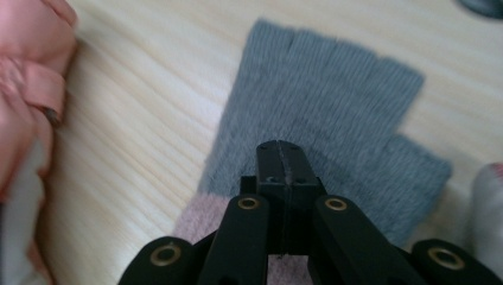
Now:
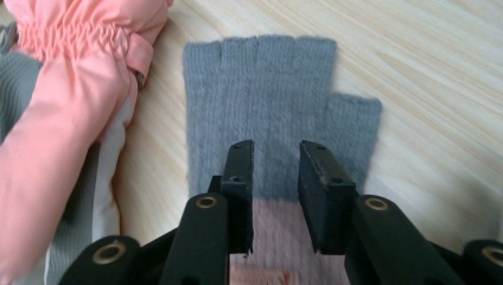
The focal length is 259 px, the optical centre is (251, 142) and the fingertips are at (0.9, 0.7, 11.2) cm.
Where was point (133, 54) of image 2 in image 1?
[33, 87]
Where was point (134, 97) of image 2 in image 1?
[47, 139]
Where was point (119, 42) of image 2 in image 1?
[8, 75]
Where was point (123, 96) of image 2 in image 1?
[29, 139]
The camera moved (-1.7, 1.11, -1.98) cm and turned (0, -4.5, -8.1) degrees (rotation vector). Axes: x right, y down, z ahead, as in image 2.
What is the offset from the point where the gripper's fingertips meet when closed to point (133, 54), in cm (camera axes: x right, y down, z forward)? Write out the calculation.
In image 1: (33, 87)
Lens distortion: small
With the camera's turn undone = (33, 87) rotated by (0, 4.5, 8.1) degrees = (75, 63)
Shift in x = 75 - 133 = -58 px
Pixels from centre = 75 - 251 = -176 px
Depth = (focal length × move right - pixels from centre × move ahead) / shift = (259 × (-1.7) - (-176) × (-1.98)) / (-58) = (-440.3 - 348.48) / (-58) = -788.78 / (-58) = 13.6 cm
Right of the camera = (x - centre x) × depth / focal length = (133 - 251) × 13.6 / 259 = -6.2 cm
Down from the camera = (y - centre y) × depth / focal length = (54 - 142) × 13.6 / 259 = -4.6 cm
From the fingertips = (right, down, depth) - fingertips = (-6.2, -4.6, 13.6) - (0.9, 0.7, 11.2) = (-7.1, -5.3, 2.4) cm
Would closing now pinch that exact spot? no
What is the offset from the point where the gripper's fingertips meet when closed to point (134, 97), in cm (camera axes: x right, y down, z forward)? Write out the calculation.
In image 1: (47, 139)
Lens distortion: small
With the camera's turn undone = (47, 139) rotated by (0, 4.5, 8.1) degrees = (80, 113)
Shift in x = 80 - 134 = -54 px
Pixels from centre = 80 - 251 = -171 px
Depth = (focal length × move right - pixels from centre × move ahead) / shift = (259 × (-1.7) - (-171) × (-1.98)) / (-54) = (-440.3 - 338.58) / (-54) = -778.88 / (-54) = 14.4 cm
Right of the camera = (x - centre x) × depth / focal length = (134 - 251) × 14.4 / 259 = -6.5 cm
Down from the camera = (y - centre y) × depth / focal length = (97 - 142) × 14.4 / 259 = -2.5 cm
From the fingertips = (right, down, depth) - fingertips = (-6.5, -2.5, 14.4) - (0.9, 0.7, 11.2) = (-7.4, -3.2, 3.2) cm
Would closing now pinch that exact spot? no
